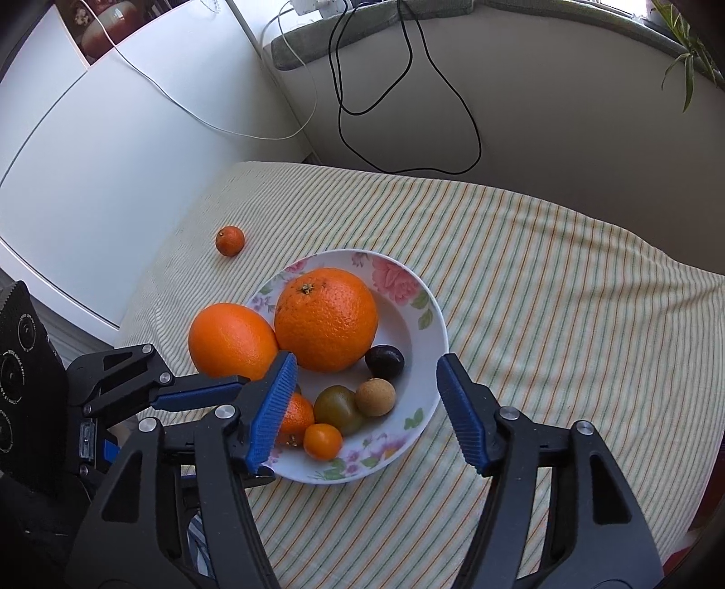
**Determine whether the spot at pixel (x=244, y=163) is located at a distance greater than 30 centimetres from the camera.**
Yes

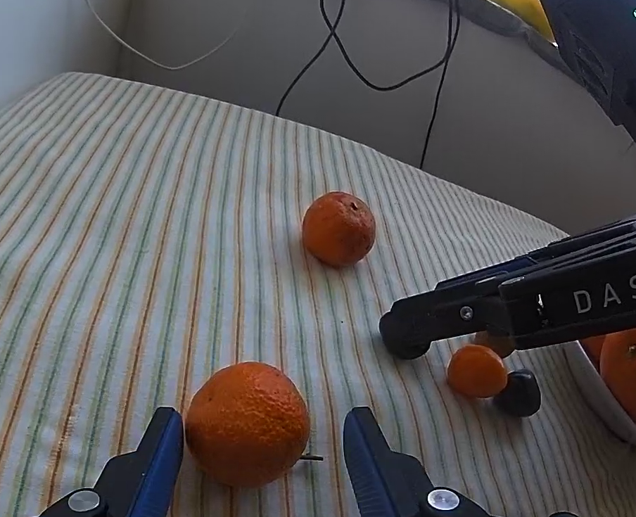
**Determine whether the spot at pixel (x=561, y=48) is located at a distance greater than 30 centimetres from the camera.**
No

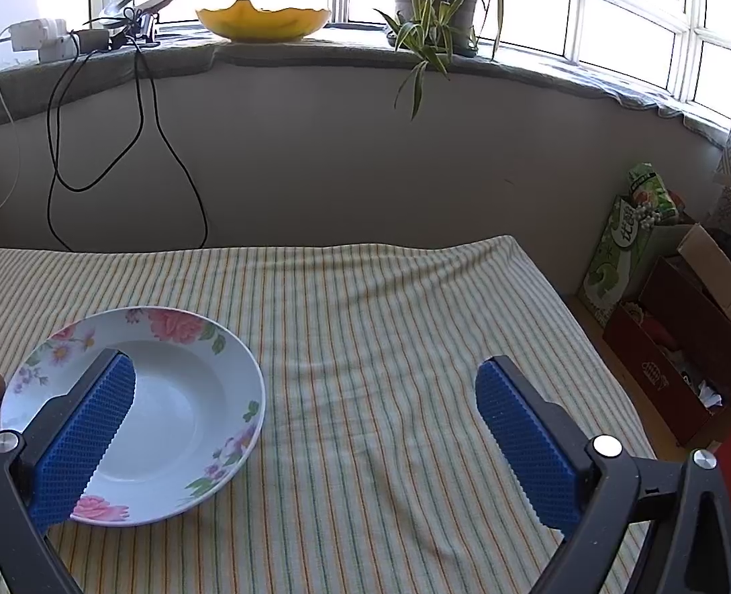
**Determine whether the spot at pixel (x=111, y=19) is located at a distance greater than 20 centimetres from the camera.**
Yes

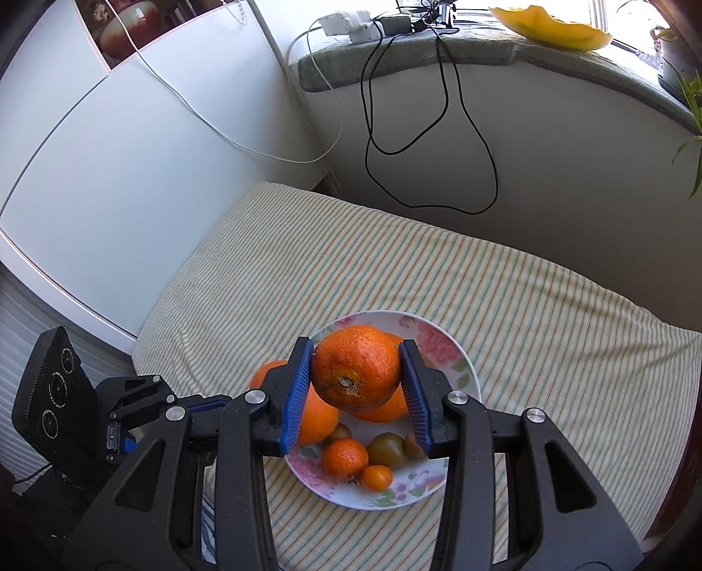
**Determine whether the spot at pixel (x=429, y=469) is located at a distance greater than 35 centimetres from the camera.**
No

